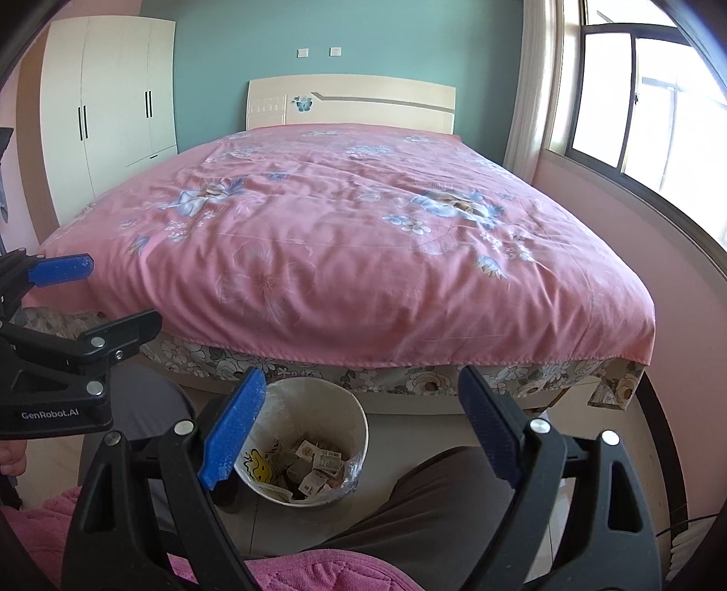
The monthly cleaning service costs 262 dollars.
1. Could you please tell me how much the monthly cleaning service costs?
The monthly cleaning service costs 262 dollars.
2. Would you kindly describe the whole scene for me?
This is a bright bedroom with a large bed under a pink flowered cover, set against a teal wall, with a pale wardrobe on the left and a window on the right. In the foreground, someone in grey trousers sits facing the foot of the bed, with an open bin holding some rubbish in front of them. Black gripper parts with blue pads frame the view.
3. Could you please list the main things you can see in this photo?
I can see a bed with a pink floral cover, a white wardrobe, a waste bin, a window, a curtain and black and blue gripper parts.
4. What depth would a depth sensor at the camera report for the pink floral cover at (346, 255) (centimetres)? Number only.
39.2
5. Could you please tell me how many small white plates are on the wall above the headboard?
Two small white plates.
6. Between the pink floral cover at (346, 255) and pixel (275, 391), how far is it (centimetres)? Number only.
30.1
